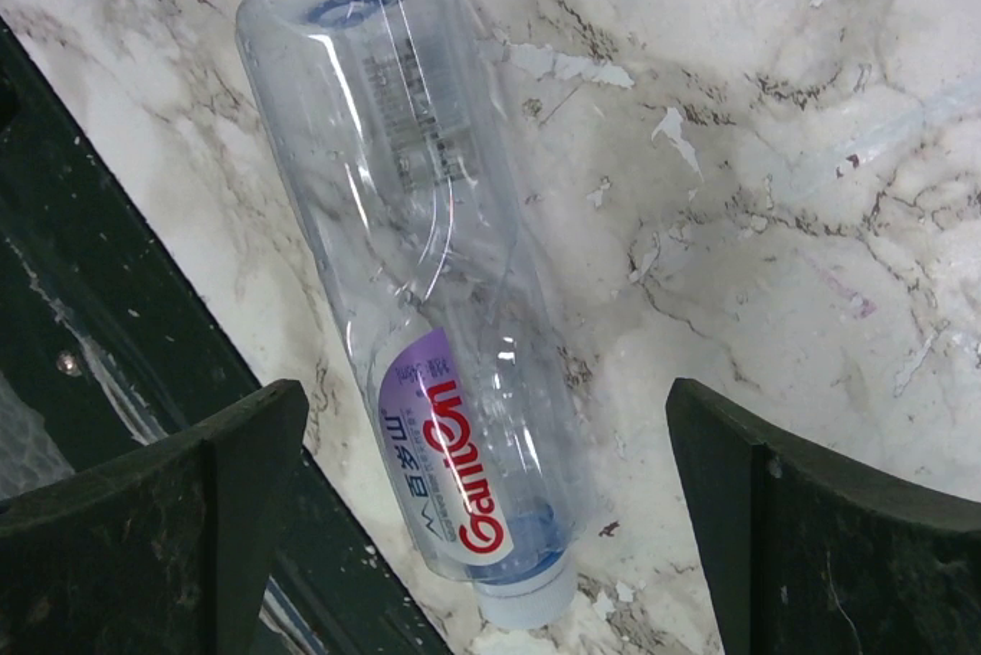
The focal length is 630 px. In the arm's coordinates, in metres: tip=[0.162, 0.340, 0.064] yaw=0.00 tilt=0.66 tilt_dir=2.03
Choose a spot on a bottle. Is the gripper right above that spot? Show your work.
Bottle: pixel (406, 313)
Spot straight below the gripper: (485, 387)
Error right in the image ≈ -0.017 m
Error up in the image ≈ 0.018 m
Image right, in the arm's axes = (cos(yaw), sin(yaw)) = (cos(0.00), sin(0.00)) = (1.000, 0.000)
Image up, in the arm's axes = (-sin(yaw), cos(yaw)) = (0.000, 1.000)
Move = error right * image right + error up * image up = -0.017 * (1.000, 0.000) + 0.018 * (0.000, 1.000) = (-0.017, 0.018) m
Goal = tip + move = (0.162, 0.340) + (-0.017, 0.018) = (0.145, 0.358) m
Length of the move = sqrt((-0.017)^2 + 0.018^2) = 0.025 m
Lined up (within 0.02 m)? 0.025 >= 0.02, so no
